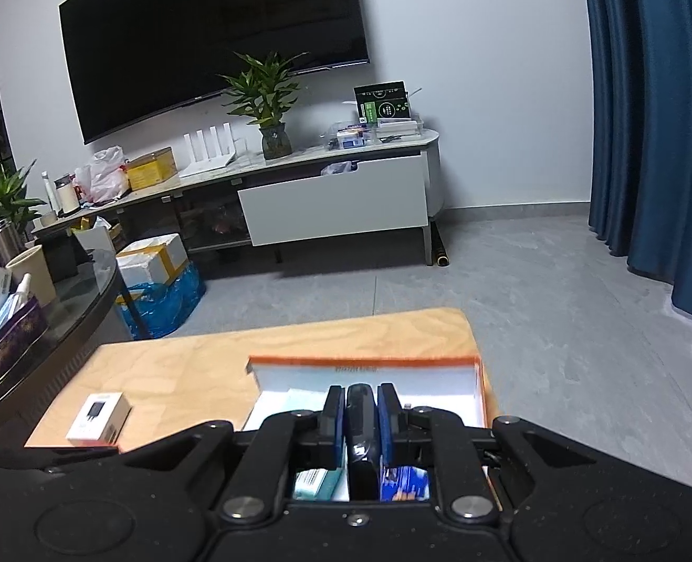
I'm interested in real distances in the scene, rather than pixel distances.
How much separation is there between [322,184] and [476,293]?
23.56 inches

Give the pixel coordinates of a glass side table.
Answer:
(86,292)

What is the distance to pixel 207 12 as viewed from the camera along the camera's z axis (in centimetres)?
124.4

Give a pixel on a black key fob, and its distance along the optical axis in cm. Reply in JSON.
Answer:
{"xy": [362, 436], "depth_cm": 9.9}

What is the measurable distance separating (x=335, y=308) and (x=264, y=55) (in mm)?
1020

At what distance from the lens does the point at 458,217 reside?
5.497ft

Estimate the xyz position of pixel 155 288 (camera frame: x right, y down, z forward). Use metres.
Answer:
(-0.649, 0.021, 1.222)

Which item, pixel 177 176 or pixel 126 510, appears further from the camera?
pixel 177 176

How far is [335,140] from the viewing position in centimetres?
132.7

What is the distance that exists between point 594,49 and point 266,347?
152.9cm

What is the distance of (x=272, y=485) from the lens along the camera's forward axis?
0.062 m

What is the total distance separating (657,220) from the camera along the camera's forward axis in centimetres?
98.8

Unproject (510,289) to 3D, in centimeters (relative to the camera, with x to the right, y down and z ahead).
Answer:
(53.1, 2.5, 119.4)

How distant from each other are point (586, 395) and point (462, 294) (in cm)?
54.5

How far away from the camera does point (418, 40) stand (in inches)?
51.44

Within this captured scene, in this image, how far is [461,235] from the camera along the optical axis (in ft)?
5.167

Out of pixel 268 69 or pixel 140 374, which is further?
pixel 268 69

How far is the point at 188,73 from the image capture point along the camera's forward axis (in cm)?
137.9

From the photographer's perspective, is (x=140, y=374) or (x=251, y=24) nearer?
(x=140, y=374)
